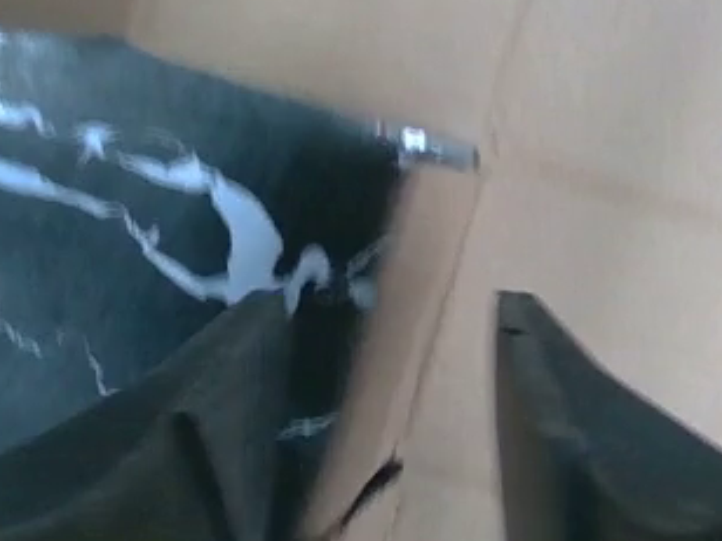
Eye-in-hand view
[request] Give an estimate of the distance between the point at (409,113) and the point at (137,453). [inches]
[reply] 4.1 in
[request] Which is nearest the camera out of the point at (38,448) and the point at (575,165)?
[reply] The point at (38,448)
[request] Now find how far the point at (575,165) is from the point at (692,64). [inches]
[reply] 1.1 in
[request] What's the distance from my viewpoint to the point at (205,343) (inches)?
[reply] 4.7 in
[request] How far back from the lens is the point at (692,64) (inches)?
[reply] 7.2 in
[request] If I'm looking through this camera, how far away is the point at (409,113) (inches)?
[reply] 7.0 in
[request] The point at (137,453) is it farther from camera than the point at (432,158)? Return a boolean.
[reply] False
